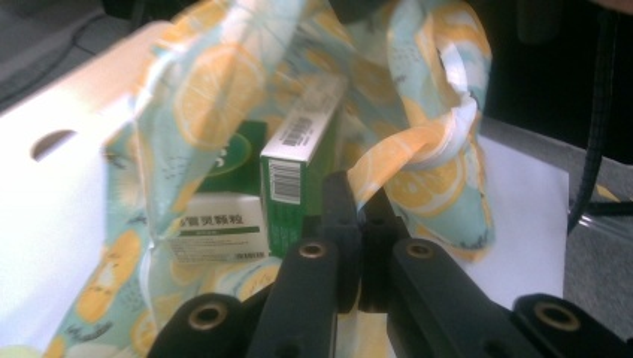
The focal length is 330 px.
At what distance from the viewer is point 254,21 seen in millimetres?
143

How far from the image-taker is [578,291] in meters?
0.97

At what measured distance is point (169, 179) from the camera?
157mm

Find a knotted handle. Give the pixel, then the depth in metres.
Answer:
[448, 140], 0.114 metres

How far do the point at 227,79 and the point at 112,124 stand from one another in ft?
0.91

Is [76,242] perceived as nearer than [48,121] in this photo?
Yes

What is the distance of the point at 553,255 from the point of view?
1.051 ft

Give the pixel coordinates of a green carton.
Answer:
[288,175]

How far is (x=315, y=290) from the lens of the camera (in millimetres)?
60

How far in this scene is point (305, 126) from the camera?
0.619 ft

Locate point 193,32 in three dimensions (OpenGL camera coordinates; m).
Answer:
(-0.060, 0.072, -0.157)

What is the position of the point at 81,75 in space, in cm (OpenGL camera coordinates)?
(-30.5, 13.5, -41.7)

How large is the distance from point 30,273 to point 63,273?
25 millimetres

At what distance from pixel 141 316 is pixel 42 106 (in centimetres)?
32.7

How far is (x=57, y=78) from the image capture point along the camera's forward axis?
1.27m

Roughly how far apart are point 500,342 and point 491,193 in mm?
347

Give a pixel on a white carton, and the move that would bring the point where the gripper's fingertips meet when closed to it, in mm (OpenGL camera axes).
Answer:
(215, 227), offset (-74, -24, -94)

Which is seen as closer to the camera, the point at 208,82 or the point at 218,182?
the point at 208,82

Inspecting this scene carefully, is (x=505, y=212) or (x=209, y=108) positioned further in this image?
(x=505, y=212)

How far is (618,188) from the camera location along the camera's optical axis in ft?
4.03
